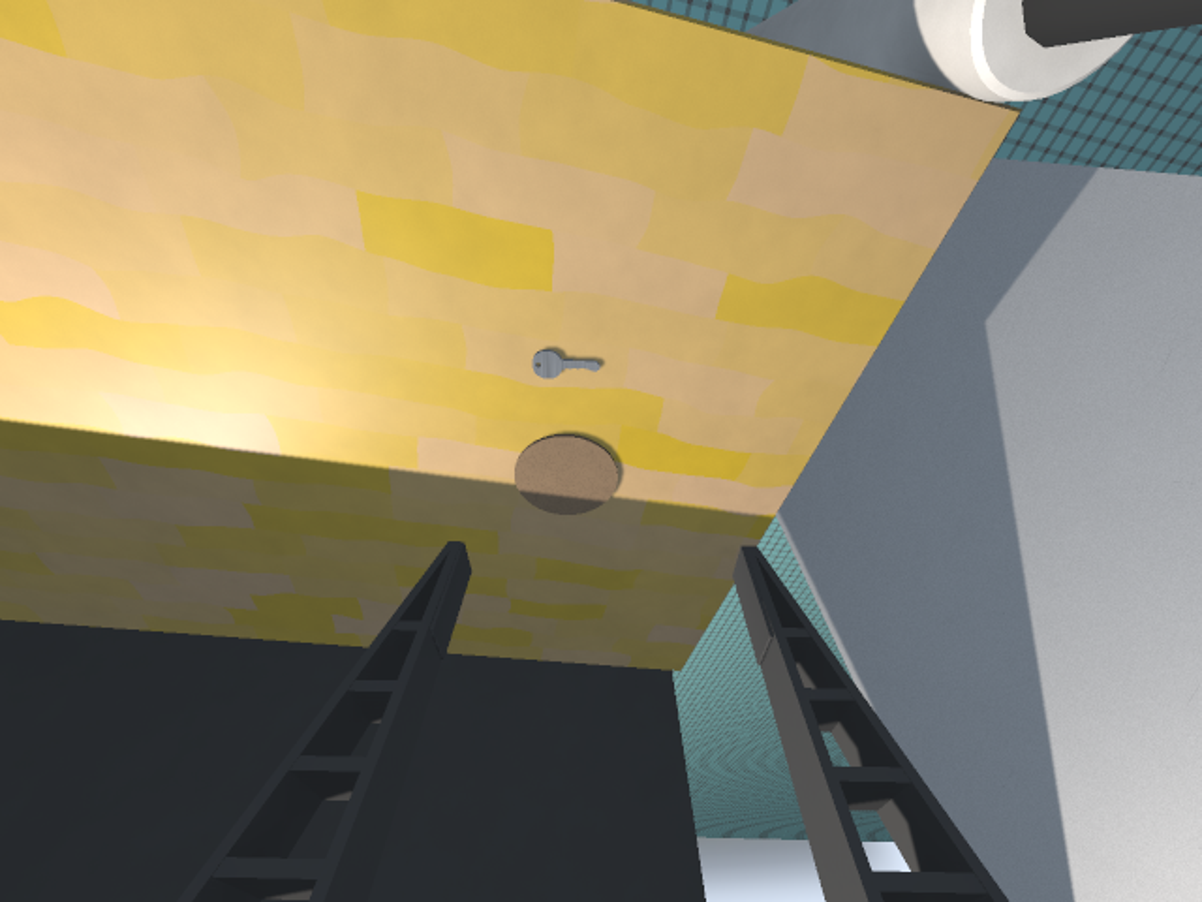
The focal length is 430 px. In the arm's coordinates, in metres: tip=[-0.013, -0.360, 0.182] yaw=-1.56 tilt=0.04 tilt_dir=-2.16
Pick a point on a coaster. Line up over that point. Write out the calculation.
Coaster: at (566, 474)
Spot straight below the gripper: (595, 281)
Offset right in the image ≈ -0.026 m
Offset up in the image ≈ -0.166 m
Image right, in the arm's axes = (cos(yaw), sin(yaw)) = (cos(-1.56), sin(-1.56)) = (0.011, -1.000)
Image up, in the arm's axes = (-sin(yaw), cos(yaw)) = (1.000, 0.011)
Move = offset right × image right + offset up × image up = -0.026 × (0.011, -1.000) + (-0.166) × (1.000, 0.011) = (-0.166, 0.024) m
New position = tip + move = (-0.013, -0.360) + (-0.166, 0.024) = (-0.179, -0.336) m
Distance to move = √((-0.166)² + 0.024²) = 0.168 m
Lined up already (within 0.02 m)? 0.168 ≥ 0.02, so no
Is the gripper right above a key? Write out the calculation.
Key: at (558, 363)
Spot straight below the gripper: (595, 281)
Offset right in the image ≈ -0.027 m
Offset up in the image ≈ -0.059 m
Image right, in the arm's axes = (cos(yaw), sin(yaw)) = (cos(-1.56), sin(-1.56)) = (0.011, -1.000)
Image up, in the arm's axes = (-sin(yaw), cos(yaw)) = (1.000, 0.011)
Move = offset right × image right + offset up × image up = -0.027 × (0.011, -1.000) + (-0.059) × (1.000, 0.011) = (-0.059, 0.026) m
New position = tip + move = (-0.013, -0.360) + (-0.059, 0.026) = (-0.072, -0.334) m
Distance to move = √((-0.059)² + 0.026²) = 0.064 m
Lined up (within 0.02 m)? 0.064 ≥ 0.02, so no
